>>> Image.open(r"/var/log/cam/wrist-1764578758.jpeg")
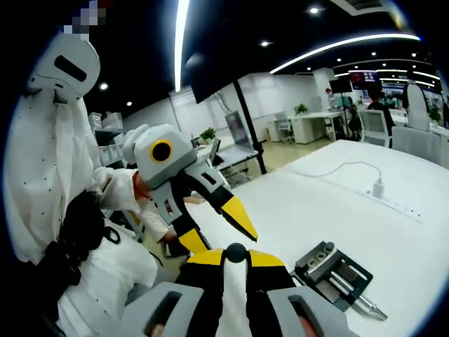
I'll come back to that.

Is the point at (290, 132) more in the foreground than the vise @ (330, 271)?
No.
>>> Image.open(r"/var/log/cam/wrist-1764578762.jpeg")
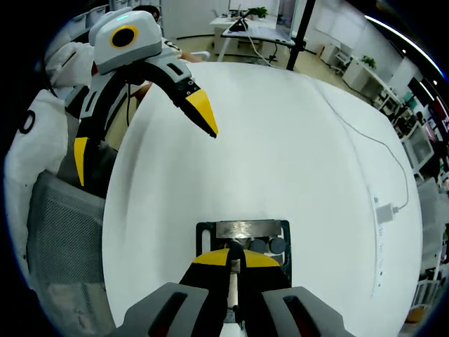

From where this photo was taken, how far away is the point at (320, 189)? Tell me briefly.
I'd estimate 0.241m.
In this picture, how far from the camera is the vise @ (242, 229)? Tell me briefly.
Estimated at 0.164m.
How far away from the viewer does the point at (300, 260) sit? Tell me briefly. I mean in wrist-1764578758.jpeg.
I'd estimate 0.235m.
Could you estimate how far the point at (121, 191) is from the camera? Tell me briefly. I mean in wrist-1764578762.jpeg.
Roughly 0.209m.
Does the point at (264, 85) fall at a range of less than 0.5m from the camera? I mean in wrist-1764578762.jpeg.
Yes.
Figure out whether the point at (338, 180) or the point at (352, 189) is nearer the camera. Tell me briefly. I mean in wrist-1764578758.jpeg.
The point at (352, 189) is nearer.
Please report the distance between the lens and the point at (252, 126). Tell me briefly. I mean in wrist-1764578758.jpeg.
0.895m.
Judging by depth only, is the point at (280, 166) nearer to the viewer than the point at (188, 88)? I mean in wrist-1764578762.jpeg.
No.
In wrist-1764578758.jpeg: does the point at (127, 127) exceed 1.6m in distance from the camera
Yes.
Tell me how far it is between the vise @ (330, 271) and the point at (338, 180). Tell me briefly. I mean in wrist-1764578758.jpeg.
My estimate is 0.425m.
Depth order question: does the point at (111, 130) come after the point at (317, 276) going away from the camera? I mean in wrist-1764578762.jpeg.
Yes.
